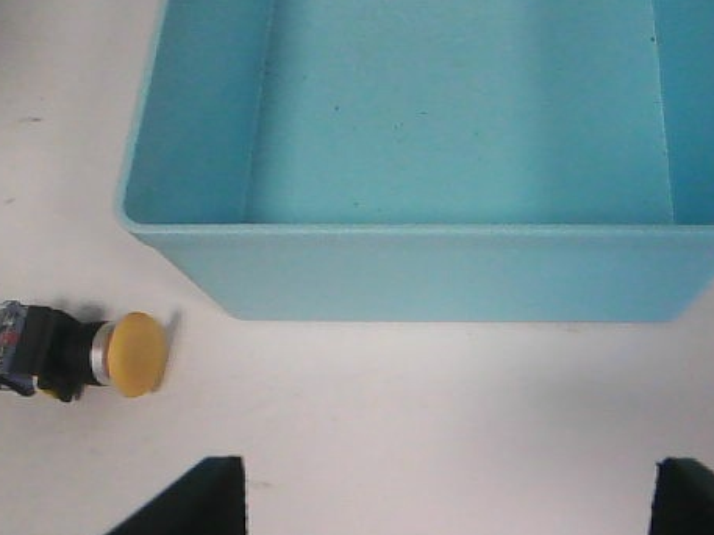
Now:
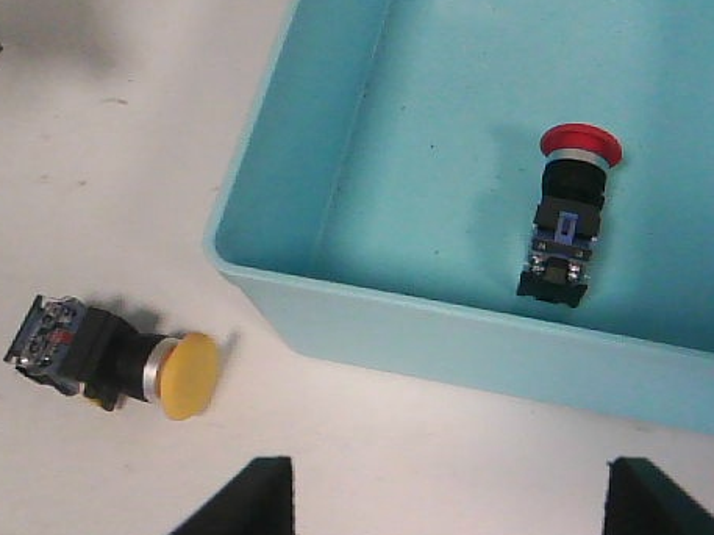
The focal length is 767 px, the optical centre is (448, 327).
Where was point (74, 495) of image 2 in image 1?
[46, 485]
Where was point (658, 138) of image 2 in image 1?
[548, 65]
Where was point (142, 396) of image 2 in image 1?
[94, 380]
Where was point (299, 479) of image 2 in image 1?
[258, 433]
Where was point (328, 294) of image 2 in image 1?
[242, 237]
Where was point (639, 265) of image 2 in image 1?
[548, 183]
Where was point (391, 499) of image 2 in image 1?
[348, 436]
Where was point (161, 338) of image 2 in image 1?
[103, 323]
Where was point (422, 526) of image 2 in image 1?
[381, 455]
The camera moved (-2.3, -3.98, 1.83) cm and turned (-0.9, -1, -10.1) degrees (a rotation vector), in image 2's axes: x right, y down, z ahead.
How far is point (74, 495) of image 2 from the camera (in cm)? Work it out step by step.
Match in image 1: (46, 485)
Lens distortion: small
With the camera's turn undone = (46, 485) rotated by (0.9, 1, 10.1) degrees = (44, 400)
Parallax in y = 400 − 495 = -95 px
Pixels from centre = 400 − 327 = 73 px
Depth = (focal length × move down − pixels from centre × move ahead) / parallax = (767 × (-3.98) − 73 × 1.83) / (-95) = (-3052.66 − 133.59) / (-95) = -3186.25 / (-95) = 33.5 cm
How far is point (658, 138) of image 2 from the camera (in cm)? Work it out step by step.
Match in image 1: (548, 65)
Lens distortion: small
With the camera's turn undone = (548, 65) rotated by (0.9, 1, 10.1) degrees = (608, 74)
Parallax in y = 74 − 138 = -64 px
Pixels from centre = 74 − 327 = -253 px
Depth = (focal length × move down − pixels from centre × move ahead) / parallax = (767 × (-3.98) − (-253) × 1.83) / (-64) = (-3052.66 − (-462.99)) / (-64) = -2589.67 / (-64) = 40.5 cm
